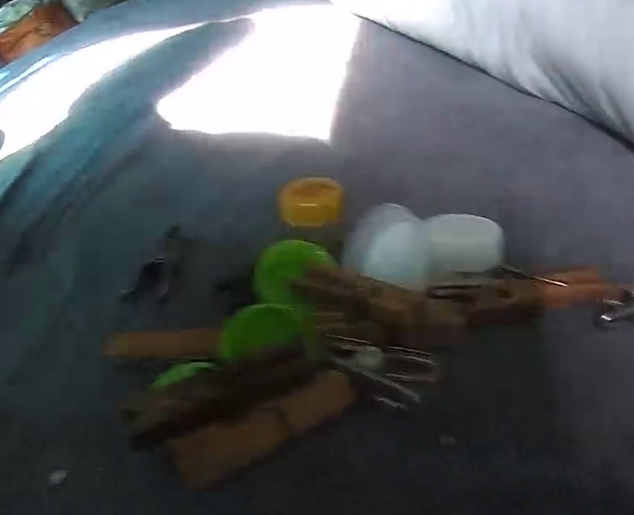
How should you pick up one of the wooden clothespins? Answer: Grip it gently across its wooden sides and lift it slowly so you don't drag the items around it.
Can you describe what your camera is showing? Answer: A slightly blurry view shows wooden clothespins, green, yellow and white bottle caps, and some small metal and dark items piled on a grey-blue cloth, with a bright patch of sunlight behind them.
Report the depth difference of point (x=210, y=365) with respect to point (x=478, y=469). Give it in cm. Answer: 3.0 centimetres
Depth to the grey-blue blanket at (x=509, y=491), please. Give it in cm. Answer: 12.5 centimetres
What's nearer the camera in this picture, point (x=548, y=116) or the yellow cap at (x=309, y=201)? Answer: the yellow cap at (x=309, y=201)
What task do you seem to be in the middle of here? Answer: Probably sorting or picking up small items
